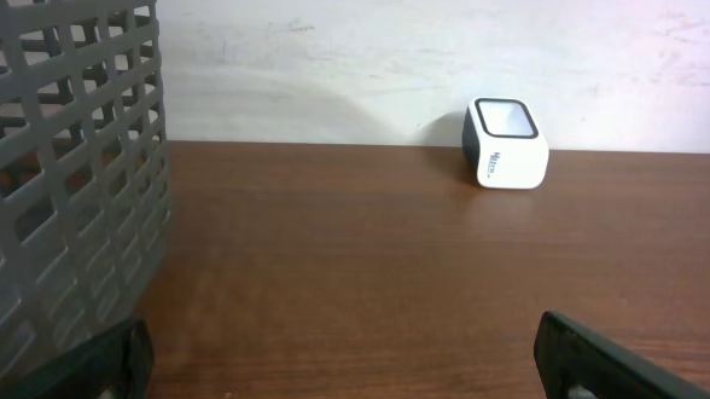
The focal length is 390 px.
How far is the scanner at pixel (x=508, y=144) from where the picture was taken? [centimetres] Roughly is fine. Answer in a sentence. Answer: It's roughly 50 cm from the lens.
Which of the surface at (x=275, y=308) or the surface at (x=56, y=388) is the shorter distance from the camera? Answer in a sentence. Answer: Pretty sure it's the surface at (x=56, y=388).
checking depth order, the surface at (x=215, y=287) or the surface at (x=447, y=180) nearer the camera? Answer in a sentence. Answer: It's the surface at (x=215, y=287).
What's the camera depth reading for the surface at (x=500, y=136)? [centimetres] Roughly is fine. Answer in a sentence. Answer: It's about 51 cm away.
